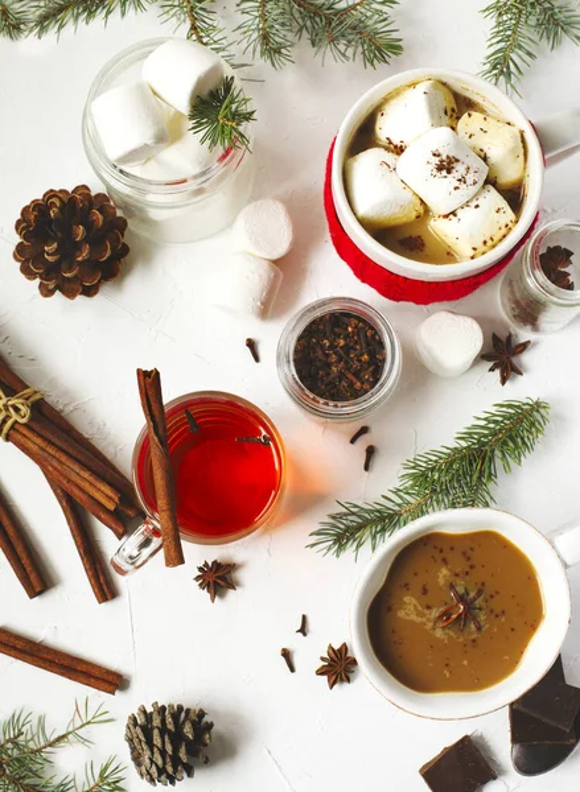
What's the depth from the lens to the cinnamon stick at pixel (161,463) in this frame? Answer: around 573 millimetres
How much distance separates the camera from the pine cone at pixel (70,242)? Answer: around 609 millimetres
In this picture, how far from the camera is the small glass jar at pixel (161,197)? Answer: around 587 millimetres
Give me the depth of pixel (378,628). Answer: around 561 millimetres
